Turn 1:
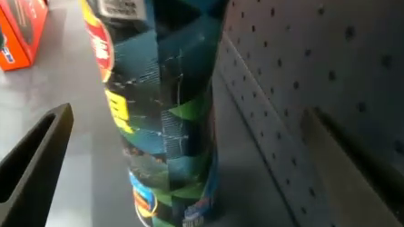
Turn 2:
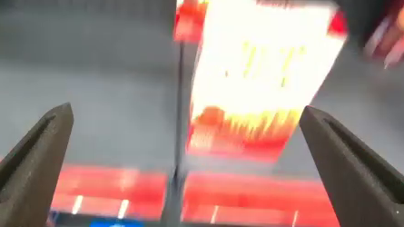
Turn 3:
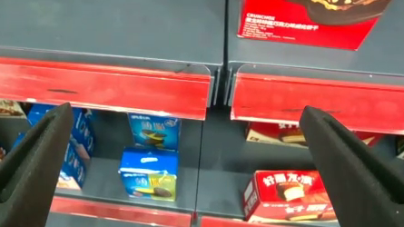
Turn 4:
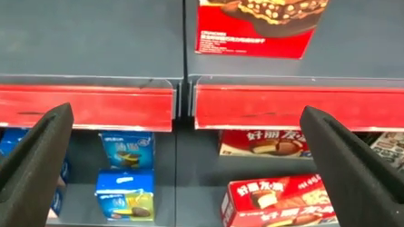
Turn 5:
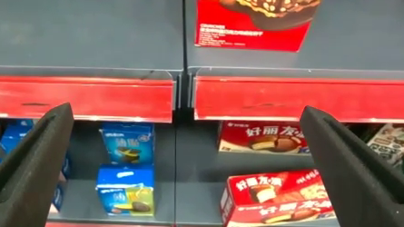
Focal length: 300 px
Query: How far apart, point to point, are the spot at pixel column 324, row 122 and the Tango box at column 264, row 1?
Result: 15.2 cm
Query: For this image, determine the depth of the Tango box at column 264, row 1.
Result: 23.8 cm
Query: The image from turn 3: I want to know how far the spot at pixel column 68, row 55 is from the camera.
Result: 23.7 cm
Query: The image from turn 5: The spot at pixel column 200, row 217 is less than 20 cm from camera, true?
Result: nope
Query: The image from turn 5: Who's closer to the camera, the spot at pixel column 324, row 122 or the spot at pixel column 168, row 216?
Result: the spot at pixel column 324, row 122
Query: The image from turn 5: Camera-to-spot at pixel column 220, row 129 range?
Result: 63.8 cm
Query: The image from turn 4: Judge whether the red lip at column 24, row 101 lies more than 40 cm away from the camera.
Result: nope
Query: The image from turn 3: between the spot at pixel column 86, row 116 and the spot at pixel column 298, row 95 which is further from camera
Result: the spot at pixel column 86, row 116
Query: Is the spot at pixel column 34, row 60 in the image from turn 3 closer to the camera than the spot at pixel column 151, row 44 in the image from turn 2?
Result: yep
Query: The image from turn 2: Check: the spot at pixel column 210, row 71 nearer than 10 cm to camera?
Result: nope
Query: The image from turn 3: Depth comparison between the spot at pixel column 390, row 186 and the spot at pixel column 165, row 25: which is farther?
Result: the spot at pixel column 165, row 25
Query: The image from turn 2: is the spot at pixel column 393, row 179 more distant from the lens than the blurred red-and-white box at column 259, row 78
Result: nope
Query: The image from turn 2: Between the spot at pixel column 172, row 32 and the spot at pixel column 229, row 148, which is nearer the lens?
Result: the spot at pixel column 229, row 148
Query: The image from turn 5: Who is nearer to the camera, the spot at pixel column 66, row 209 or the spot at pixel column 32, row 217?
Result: the spot at pixel column 32, row 217
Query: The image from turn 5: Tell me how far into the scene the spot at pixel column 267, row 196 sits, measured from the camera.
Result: 50.9 cm
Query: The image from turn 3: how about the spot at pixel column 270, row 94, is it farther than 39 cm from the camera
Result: nope
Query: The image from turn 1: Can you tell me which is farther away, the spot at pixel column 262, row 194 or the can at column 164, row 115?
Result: the spot at pixel column 262, row 194
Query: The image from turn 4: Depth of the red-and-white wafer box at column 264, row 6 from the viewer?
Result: 22.9 cm
